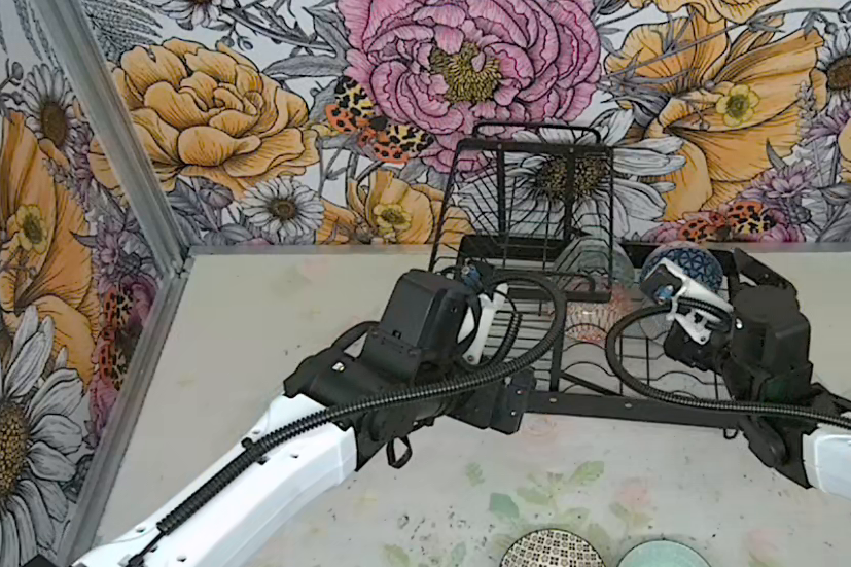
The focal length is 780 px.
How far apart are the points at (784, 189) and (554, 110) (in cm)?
38.5
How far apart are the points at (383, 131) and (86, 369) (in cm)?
51.3
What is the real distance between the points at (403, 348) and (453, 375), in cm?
8.7
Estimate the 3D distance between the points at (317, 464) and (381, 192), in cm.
74.0
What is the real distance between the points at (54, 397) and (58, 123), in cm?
33.8
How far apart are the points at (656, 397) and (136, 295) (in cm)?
86.9
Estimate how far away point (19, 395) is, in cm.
89.5
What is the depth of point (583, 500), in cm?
97.2
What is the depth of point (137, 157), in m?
1.11
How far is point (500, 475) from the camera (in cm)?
98.5
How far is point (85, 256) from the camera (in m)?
1.04
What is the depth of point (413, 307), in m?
0.61
